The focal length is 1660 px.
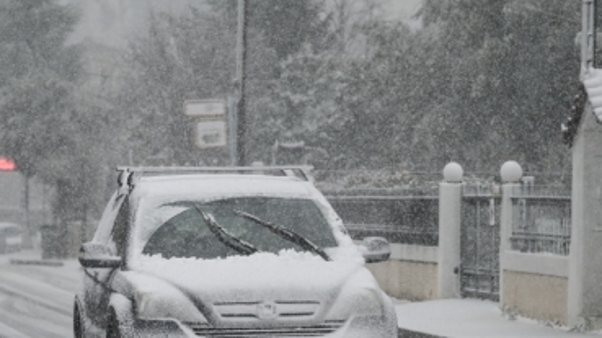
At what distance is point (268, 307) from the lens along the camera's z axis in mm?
11276

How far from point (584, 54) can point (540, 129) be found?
1905cm

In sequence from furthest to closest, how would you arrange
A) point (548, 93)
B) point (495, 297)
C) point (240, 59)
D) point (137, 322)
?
point (548, 93) → point (240, 59) → point (495, 297) → point (137, 322)

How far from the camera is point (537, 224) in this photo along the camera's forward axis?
21.7m

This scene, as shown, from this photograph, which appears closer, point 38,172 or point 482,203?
point 482,203

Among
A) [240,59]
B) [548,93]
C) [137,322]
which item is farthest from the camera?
[548,93]

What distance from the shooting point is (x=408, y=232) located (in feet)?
89.5

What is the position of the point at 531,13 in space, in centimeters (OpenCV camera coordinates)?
(645, -435, 4690)

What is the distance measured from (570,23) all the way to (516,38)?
1.82 m

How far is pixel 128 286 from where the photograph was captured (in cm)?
1165

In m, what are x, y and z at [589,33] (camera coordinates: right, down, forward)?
(5.35, -2.51, 31.06)

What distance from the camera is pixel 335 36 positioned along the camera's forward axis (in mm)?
73835

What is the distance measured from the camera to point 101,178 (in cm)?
6848

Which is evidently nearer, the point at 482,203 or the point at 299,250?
the point at 299,250

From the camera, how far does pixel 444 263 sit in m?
25.6

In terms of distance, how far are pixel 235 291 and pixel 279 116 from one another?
49007 mm

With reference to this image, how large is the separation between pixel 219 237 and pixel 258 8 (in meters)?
60.0

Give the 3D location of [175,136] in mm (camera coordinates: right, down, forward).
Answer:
(-4455, -1158, 58816)

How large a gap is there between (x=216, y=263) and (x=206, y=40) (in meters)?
49.4

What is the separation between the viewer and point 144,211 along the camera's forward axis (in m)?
12.5

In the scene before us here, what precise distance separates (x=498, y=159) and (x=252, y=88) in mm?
13826

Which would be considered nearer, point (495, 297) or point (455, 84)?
point (495, 297)

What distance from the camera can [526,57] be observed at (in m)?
48.1
